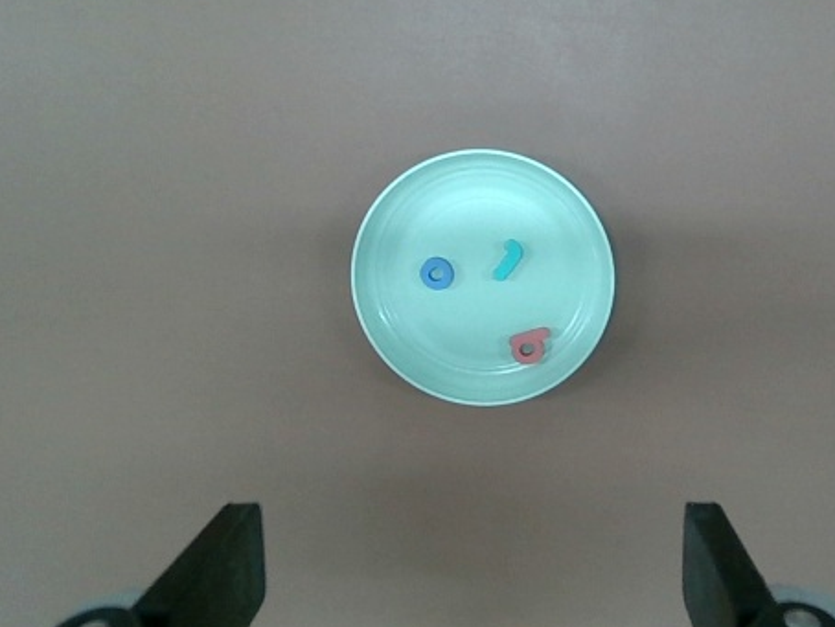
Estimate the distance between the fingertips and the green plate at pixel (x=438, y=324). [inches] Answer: about 15.9 in
